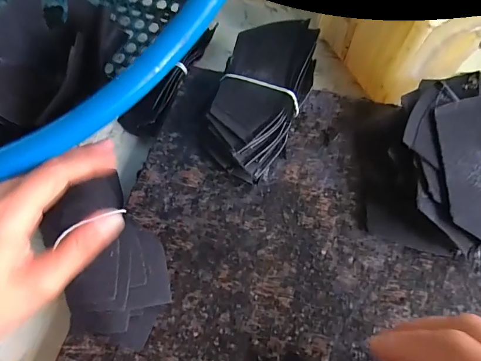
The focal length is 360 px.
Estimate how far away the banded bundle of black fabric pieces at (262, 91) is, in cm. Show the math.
Edge pixels: (306, 19), (240, 179)
Actual size ≈ 15.5 cm
Size in the image = sqrt((306 - 240)^2 + (179 - 19)^2) = 173 px
Distance = focal length * actual size / size in the image = 360 * 15.5 / 173 = 32.3 cm
